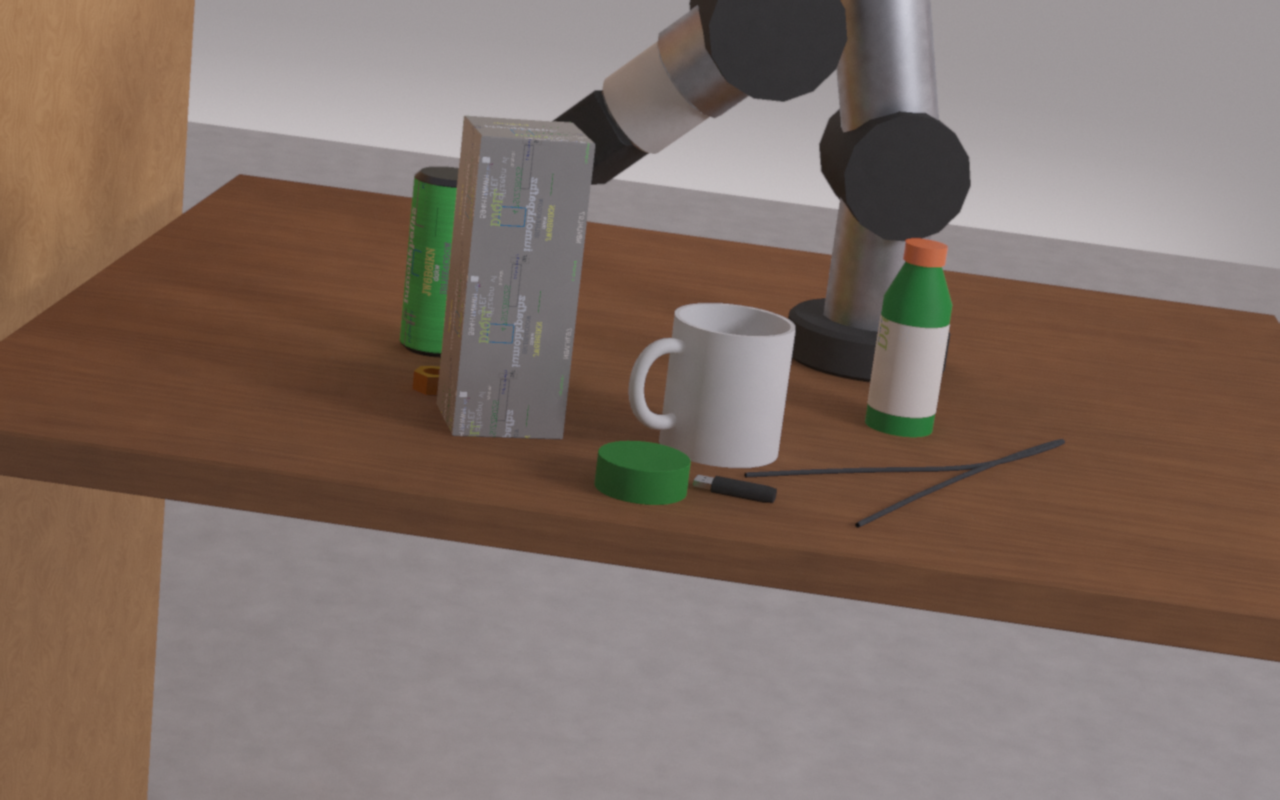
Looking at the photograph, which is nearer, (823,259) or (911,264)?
(911,264)

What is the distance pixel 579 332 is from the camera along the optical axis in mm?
1851

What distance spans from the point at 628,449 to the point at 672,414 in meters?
0.078

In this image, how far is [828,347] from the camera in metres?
1.808

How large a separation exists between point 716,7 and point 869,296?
297mm

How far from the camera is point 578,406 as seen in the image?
1664 mm

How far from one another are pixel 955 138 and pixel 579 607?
1.704m

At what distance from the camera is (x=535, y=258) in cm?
154.3

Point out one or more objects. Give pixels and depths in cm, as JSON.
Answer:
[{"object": "bottle", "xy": [911, 344], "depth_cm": 166.5}]

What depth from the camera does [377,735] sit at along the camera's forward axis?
2.894 m

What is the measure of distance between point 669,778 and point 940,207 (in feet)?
4.147

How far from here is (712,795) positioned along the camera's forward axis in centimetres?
284.3

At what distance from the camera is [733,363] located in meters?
1.551

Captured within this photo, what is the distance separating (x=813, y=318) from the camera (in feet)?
6.027

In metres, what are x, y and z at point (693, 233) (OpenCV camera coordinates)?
(0.130, -0.406, 5.750)

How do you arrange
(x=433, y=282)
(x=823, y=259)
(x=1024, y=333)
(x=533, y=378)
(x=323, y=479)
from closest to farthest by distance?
(x=323, y=479) < (x=533, y=378) < (x=433, y=282) < (x=1024, y=333) < (x=823, y=259)

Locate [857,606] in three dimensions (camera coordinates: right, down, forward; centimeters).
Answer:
(32.2, 30.6, 349.4)

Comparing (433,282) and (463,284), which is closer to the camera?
(463,284)
